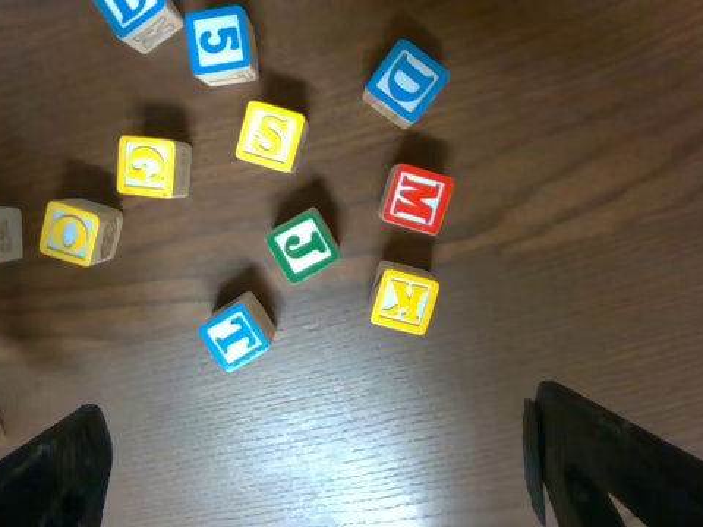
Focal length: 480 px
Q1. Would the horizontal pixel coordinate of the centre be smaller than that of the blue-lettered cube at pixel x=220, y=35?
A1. no

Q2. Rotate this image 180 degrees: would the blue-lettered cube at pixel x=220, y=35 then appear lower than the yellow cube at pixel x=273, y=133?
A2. yes

